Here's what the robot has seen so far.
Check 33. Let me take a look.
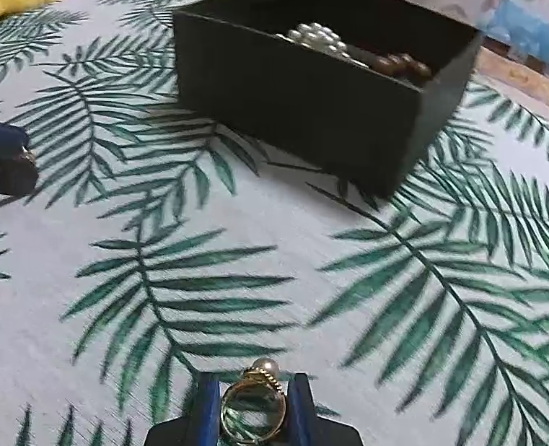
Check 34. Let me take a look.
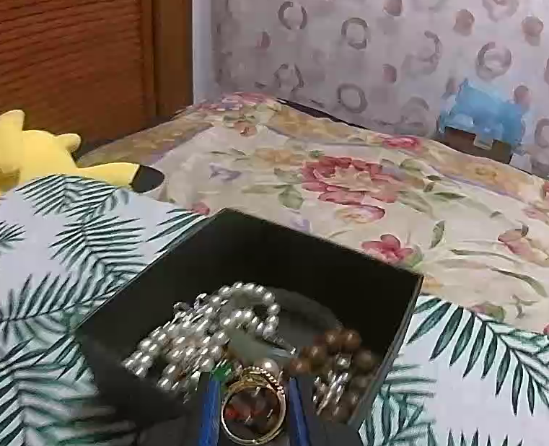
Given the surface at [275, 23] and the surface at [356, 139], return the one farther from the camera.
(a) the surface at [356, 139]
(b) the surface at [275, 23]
b

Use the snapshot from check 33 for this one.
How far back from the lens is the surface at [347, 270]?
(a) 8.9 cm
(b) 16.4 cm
b

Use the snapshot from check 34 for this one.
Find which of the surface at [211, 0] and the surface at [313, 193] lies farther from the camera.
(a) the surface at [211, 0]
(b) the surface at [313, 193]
a

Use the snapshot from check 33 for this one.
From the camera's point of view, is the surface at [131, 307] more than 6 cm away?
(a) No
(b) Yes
b

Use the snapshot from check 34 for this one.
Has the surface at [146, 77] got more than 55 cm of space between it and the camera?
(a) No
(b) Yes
b

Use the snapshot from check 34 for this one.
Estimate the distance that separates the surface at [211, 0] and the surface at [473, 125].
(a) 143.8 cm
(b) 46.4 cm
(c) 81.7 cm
a

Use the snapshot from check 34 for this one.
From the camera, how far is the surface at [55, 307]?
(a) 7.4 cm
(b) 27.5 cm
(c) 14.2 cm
b

